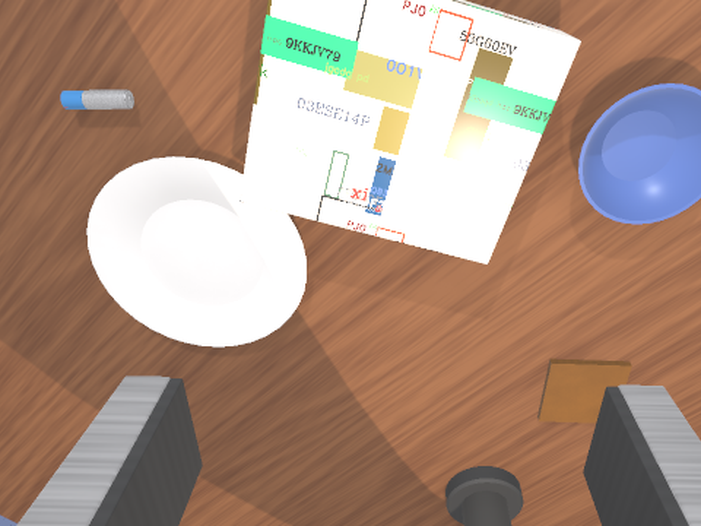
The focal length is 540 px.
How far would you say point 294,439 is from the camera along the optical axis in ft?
2.018

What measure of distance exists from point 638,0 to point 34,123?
0.471 metres

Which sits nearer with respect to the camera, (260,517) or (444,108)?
(444,108)

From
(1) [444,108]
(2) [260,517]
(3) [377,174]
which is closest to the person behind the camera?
(1) [444,108]

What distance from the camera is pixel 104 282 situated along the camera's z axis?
1.677 feet

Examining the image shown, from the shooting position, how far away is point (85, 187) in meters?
0.481

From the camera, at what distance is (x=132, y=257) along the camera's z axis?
0.503 m

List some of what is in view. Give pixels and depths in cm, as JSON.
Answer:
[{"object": "tile", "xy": [579, 389], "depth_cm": 53.4}, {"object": "plate", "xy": [194, 253], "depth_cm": 49.9}, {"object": "battery", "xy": [98, 100], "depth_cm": 42.6}, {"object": "bowl", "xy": [653, 154], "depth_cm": 41.1}, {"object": "box", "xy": [400, 117], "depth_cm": 36.4}]

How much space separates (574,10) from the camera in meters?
0.371

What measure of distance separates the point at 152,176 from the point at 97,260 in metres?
0.104

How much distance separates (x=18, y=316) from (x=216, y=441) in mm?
241

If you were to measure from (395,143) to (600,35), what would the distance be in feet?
0.564

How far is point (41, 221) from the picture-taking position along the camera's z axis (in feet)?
1.646

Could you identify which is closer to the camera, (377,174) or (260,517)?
(377,174)

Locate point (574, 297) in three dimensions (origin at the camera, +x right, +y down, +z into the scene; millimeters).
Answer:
(211, 32, 488)

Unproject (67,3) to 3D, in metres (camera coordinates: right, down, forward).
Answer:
(-0.203, -0.187, 0.407)

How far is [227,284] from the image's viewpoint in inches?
20.17

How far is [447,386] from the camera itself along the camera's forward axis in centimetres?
55.7
